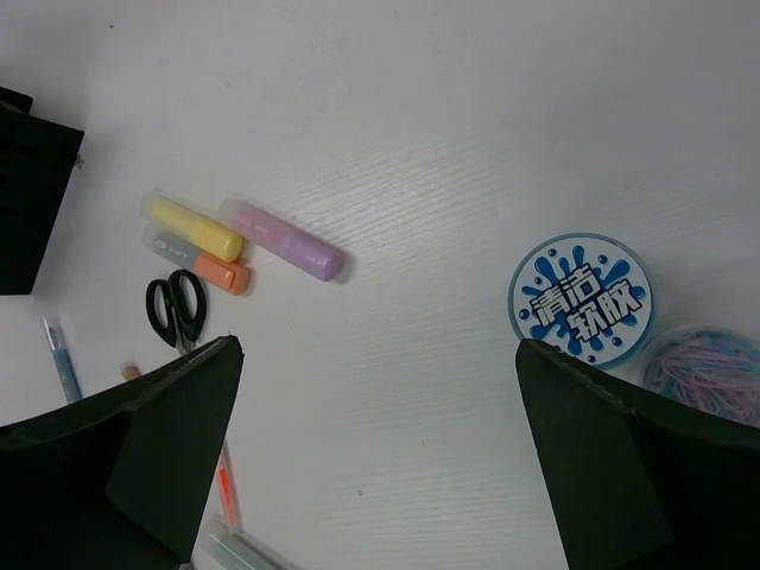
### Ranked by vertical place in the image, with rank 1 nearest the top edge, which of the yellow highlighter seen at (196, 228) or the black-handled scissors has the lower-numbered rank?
the yellow highlighter

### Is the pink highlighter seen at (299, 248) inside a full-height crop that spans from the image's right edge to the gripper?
no

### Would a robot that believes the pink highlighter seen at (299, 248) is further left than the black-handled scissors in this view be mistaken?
yes

